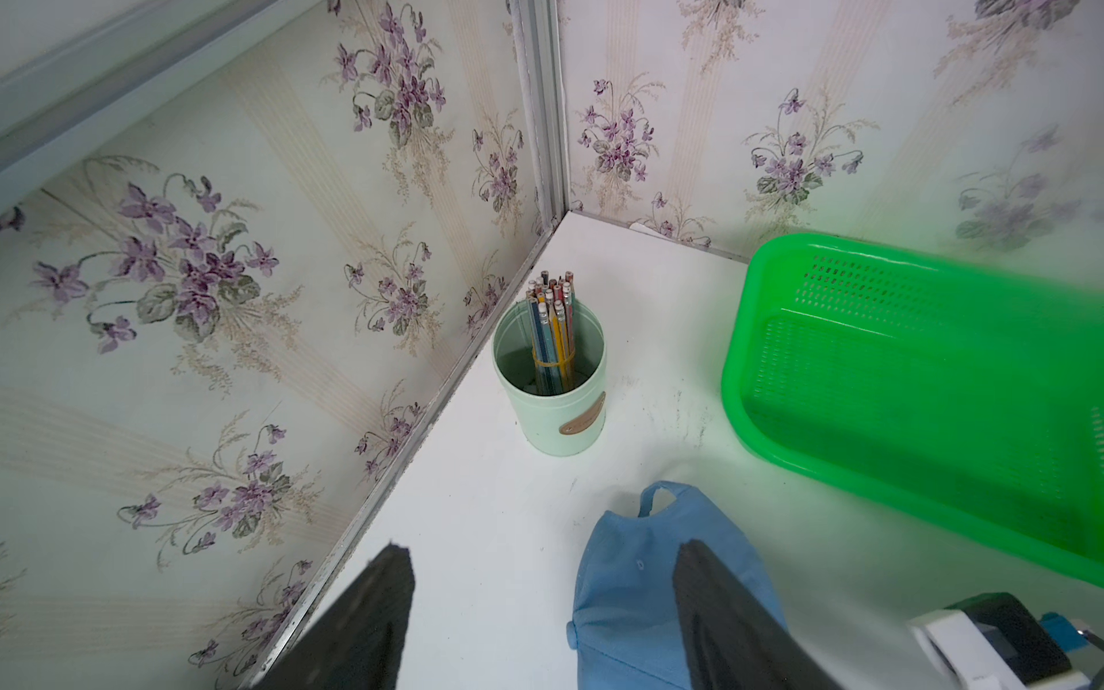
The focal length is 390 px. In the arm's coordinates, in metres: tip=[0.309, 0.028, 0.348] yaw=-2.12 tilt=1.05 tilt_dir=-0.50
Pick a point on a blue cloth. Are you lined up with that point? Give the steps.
Blue cloth: at (623, 628)
Where the gripper would land if it went straight down: (579, 594)
Error right in the image ≈ 0.035 m
Error up in the image ≈ -0.023 m
Image right, in the arm's axes = (cos(yaw), sin(yaw)) = (cos(-2.12), sin(-2.12)) = (-0.522, -0.853)
Image up, in the arm's axes = (-sin(yaw), cos(yaw)) = (0.853, -0.522)
Move = error right × image right + error up × image up = 0.035 × (-0.522, -0.853) + (-0.023) × (0.853, -0.522) = (-0.038, -0.018) m
New position = tip + move = (0.309, 0.028) + (-0.038, -0.018) = (0.271, 0.010) m
Distance to move = √((-0.038)² + (-0.018)²) = 0.042 m
Lined up (within 0.02 m)? 0.042 ≥ 0.02, so no
